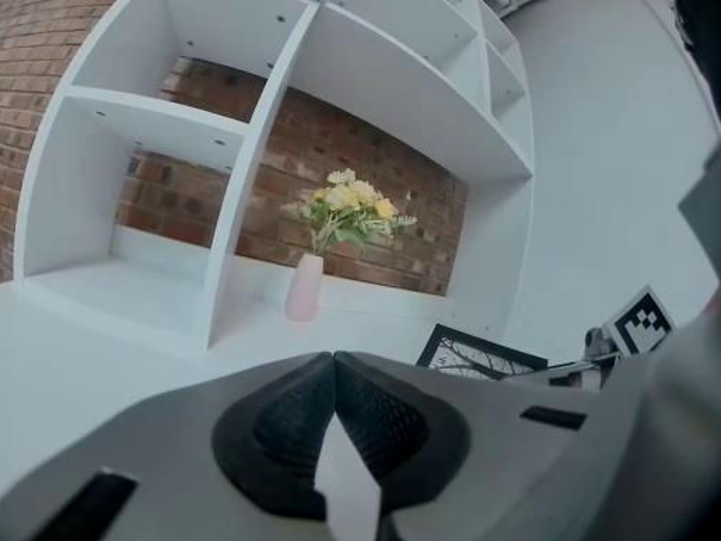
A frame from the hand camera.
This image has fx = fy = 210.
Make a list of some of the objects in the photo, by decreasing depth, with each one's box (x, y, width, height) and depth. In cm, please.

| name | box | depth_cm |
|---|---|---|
| yellow flower bouquet | [283, 170, 134, 86] | 37.1 |
| pink vase | [286, 254, 37, 68] | 36.7 |

